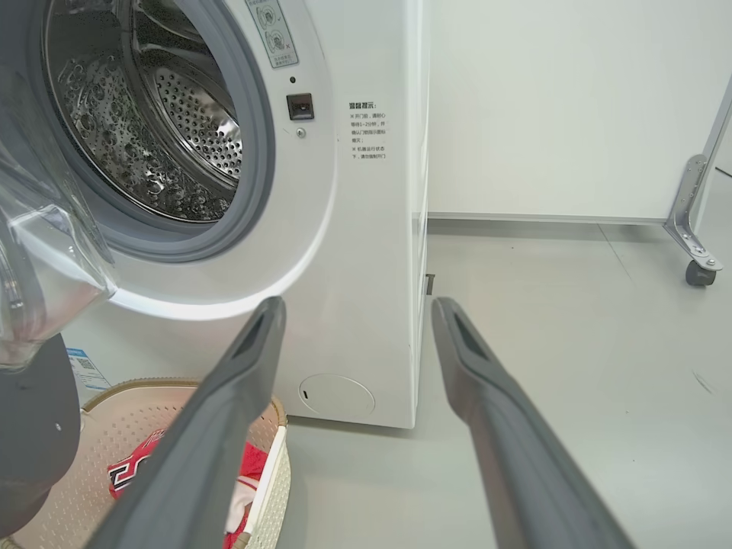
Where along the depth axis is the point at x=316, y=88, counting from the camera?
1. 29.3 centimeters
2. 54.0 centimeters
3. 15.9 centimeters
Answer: 1
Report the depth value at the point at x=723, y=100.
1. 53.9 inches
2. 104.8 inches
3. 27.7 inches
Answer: 3
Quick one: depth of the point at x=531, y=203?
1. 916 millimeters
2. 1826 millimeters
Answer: 1
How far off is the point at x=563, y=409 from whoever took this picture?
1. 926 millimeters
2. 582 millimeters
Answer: 2
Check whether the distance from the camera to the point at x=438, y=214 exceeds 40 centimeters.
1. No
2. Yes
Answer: 2
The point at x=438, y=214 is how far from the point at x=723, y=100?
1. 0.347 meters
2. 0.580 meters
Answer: 2
